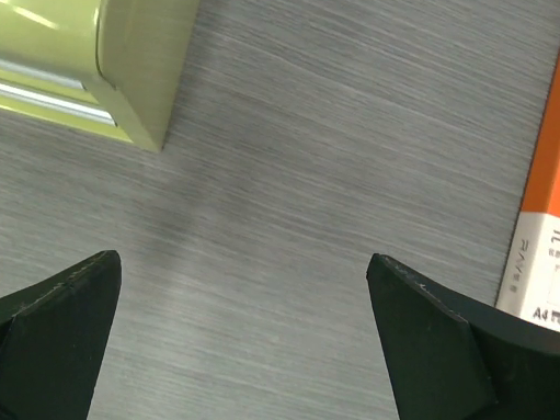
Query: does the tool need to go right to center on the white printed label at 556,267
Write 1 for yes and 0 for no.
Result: 1
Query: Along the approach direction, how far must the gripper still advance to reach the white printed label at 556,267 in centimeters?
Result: 7.9 cm
